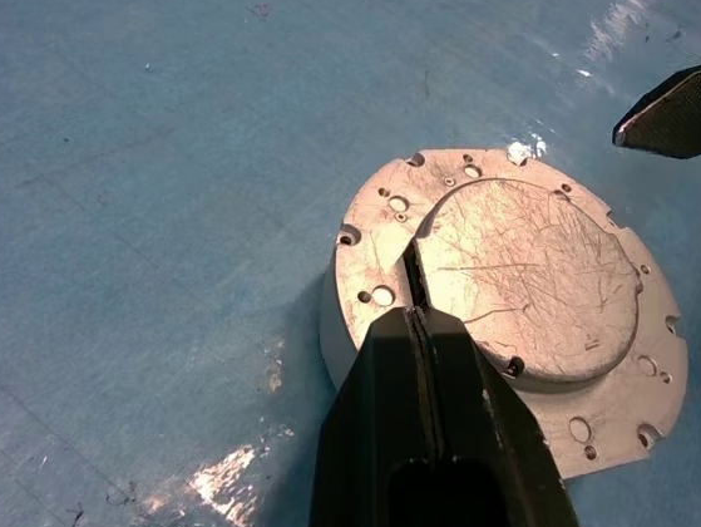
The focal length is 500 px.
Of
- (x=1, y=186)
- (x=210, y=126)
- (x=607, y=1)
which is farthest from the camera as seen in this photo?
(x=607, y=1)

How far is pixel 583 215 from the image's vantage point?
0.412 feet

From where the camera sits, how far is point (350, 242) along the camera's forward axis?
0.116 m

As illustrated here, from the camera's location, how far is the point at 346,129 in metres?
0.189

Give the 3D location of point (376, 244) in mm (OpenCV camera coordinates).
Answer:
(6, -4, 115)

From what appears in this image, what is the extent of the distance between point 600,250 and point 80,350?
0.429ft

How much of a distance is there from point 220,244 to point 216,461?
0.061 metres

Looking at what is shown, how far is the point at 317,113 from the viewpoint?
0.190 metres

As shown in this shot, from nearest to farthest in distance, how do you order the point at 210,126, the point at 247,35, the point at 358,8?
the point at 210,126 < the point at 247,35 < the point at 358,8

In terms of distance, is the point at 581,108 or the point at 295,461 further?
the point at 581,108

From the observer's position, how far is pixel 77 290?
0.131 meters

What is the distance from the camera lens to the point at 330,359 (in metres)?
0.119

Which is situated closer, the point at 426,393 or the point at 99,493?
the point at 426,393

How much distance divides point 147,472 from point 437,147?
0.151m

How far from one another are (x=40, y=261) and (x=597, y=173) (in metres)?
0.214

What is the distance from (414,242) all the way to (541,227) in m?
0.033

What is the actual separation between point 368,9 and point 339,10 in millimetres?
16

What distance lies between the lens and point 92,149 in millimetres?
155

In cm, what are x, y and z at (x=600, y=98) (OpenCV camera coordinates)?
(13.0, -8.6, 24.9)

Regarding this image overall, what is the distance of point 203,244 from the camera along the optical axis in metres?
0.148

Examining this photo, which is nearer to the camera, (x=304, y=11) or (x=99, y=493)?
(x=99, y=493)

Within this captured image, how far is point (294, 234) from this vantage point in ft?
0.518

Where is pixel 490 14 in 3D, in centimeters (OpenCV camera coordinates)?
(7.7, -13.7, 26.5)
